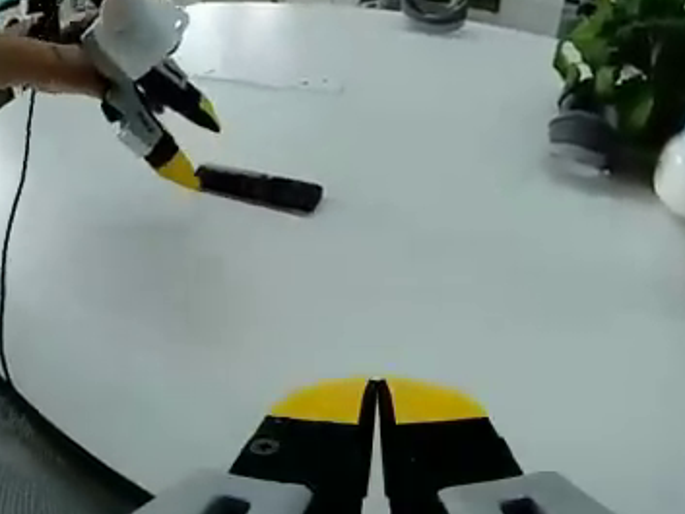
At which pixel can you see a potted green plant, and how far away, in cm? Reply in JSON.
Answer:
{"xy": [656, 57], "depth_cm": 35.4}

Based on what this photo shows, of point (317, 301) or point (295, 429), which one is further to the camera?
point (317, 301)

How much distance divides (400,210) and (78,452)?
374mm

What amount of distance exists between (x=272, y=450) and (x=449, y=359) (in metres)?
0.238

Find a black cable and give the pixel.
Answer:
(4,251)

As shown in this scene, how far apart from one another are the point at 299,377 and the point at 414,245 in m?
0.167

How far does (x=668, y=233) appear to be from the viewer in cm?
37.7

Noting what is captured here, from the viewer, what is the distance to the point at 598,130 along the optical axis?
42.2 centimetres

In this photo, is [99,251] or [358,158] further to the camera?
[358,158]

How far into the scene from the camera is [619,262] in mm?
352

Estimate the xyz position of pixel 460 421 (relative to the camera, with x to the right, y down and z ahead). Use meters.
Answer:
(0.027, 0.041, 0.090)

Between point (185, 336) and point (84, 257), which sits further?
point (84, 257)

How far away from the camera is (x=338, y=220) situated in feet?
1.333

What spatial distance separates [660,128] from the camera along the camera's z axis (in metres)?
0.398

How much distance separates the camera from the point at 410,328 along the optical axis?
1.046 ft

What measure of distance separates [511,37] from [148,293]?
1034mm

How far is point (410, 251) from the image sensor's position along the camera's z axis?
1.233ft

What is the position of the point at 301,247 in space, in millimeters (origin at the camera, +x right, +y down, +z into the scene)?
(-38, -9, 381)

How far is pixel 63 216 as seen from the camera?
410 mm
